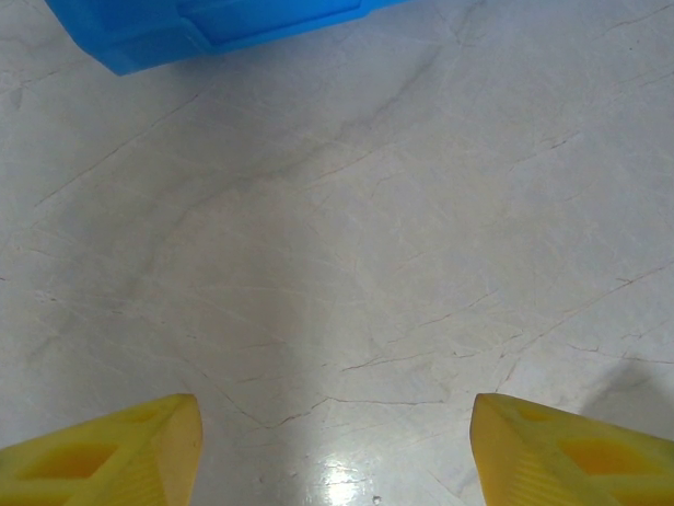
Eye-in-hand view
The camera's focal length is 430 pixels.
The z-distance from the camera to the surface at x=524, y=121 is 21.5 centimetres.
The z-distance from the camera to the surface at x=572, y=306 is 22.1 centimetres.
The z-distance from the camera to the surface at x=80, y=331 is 21.3 centimetres.
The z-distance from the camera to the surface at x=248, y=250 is 21.4 centimetres.
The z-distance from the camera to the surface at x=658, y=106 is 21.7 centimetres.
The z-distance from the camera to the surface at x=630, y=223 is 22.0 centimetres.
